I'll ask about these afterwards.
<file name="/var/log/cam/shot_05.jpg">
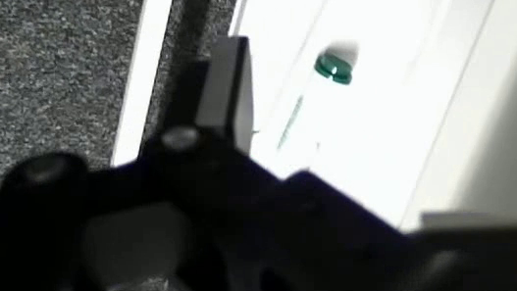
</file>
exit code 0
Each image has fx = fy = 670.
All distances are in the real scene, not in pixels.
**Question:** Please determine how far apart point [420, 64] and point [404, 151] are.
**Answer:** approx. 1.7 inches

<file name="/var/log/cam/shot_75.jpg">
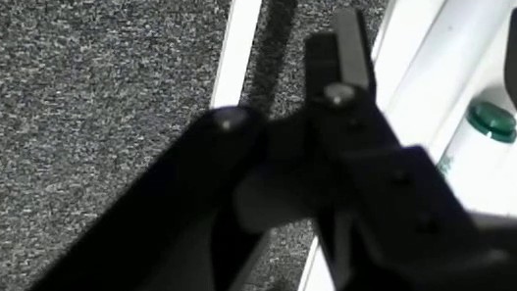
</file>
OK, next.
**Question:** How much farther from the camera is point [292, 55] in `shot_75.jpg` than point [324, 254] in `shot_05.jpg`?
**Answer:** 33.5 inches

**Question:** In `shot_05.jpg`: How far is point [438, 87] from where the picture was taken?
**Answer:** approx. 10.9 inches

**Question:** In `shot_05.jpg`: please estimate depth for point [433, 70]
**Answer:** approx. 10.9 inches

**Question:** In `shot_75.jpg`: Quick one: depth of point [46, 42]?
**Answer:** approx. 34.0 inches

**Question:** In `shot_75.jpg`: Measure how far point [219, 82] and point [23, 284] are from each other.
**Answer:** approx. 17.0 inches

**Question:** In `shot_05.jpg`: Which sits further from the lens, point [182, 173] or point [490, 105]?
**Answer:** point [490, 105]

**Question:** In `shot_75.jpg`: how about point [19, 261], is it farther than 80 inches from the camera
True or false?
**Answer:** false

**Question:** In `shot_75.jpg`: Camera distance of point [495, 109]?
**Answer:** approx. 8.4 inches

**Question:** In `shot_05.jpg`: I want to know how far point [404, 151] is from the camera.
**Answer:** approx. 11.7 inches

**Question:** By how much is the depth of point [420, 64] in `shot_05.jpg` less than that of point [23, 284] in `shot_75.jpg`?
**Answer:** 31.6 inches

